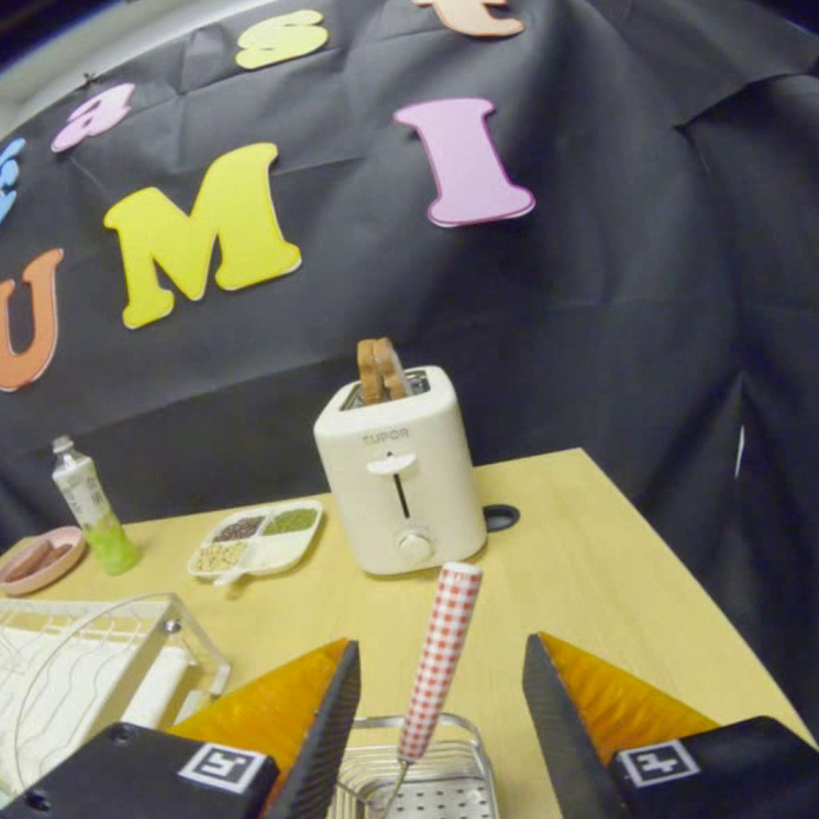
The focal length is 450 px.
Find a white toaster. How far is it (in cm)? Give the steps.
Position in the image: (392, 444)
Opposite edges: (331, 489), (469, 456)
Span in pixels = sqrt((469 - 331)^2 + (489 - 456)^2) = 142 px
Physical span: about 11.6 cm
Depth = focal length * physical span / span in pixels = 450 * 11.6 / 142 = 36.8 cm
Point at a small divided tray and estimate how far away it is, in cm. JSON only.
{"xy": [250, 531], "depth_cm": 51.6}
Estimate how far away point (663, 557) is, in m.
0.35
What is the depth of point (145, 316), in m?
0.58
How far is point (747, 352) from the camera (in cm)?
60.6
